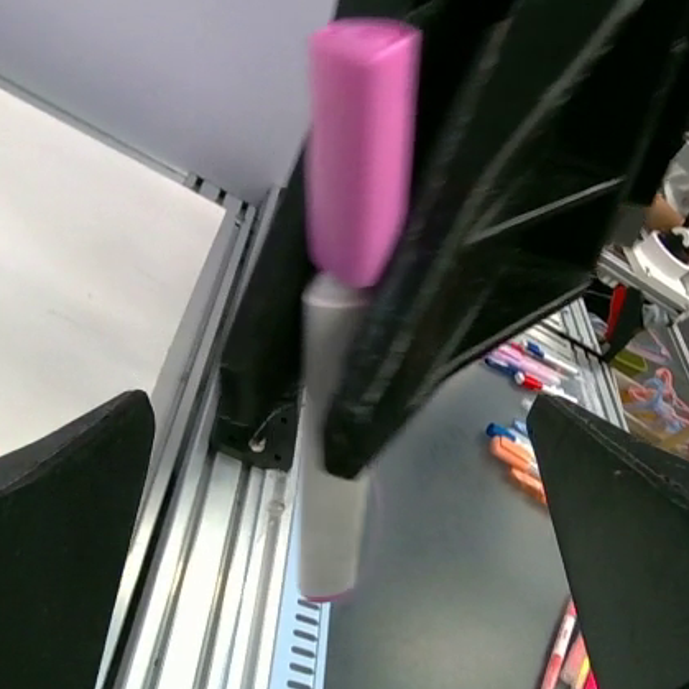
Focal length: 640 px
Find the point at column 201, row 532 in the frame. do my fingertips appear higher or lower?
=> higher
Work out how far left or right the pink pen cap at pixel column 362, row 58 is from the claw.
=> right by 0.3 cm
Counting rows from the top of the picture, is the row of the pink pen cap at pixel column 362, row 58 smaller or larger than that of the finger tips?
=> smaller
